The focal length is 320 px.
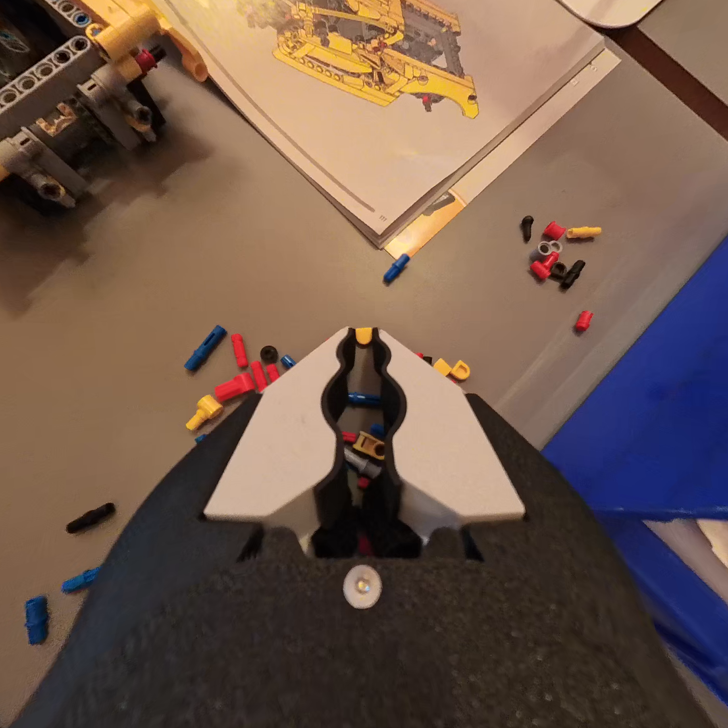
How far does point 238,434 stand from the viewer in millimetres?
82

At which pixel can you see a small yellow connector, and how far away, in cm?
(364, 334), 15.2 cm

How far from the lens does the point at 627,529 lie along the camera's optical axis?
3.72 inches

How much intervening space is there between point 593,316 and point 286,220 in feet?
0.537

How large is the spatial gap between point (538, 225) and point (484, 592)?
179mm

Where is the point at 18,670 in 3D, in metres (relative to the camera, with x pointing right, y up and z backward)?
(-0.132, -0.118, -0.124)

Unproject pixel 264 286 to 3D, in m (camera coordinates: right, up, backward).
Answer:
(-0.048, 0.037, -0.155)

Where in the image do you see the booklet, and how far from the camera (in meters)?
(379, 120), 0.173 meters

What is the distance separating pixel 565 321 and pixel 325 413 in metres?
0.139

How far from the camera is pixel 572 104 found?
183mm

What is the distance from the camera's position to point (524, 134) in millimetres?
178

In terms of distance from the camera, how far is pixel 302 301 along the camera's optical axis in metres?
0.155

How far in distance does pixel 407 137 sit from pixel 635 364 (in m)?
0.157

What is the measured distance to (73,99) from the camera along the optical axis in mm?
138

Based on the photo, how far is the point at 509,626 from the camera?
1.76 inches

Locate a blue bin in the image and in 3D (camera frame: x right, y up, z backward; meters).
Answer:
(667,397), at (0.092, -0.010, -0.096)

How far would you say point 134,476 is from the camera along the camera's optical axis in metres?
0.138

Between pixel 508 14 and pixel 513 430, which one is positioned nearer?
pixel 513 430

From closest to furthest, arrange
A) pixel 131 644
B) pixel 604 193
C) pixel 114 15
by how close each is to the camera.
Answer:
pixel 131 644 → pixel 114 15 → pixel 604 193

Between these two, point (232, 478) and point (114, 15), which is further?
point (114, 15)
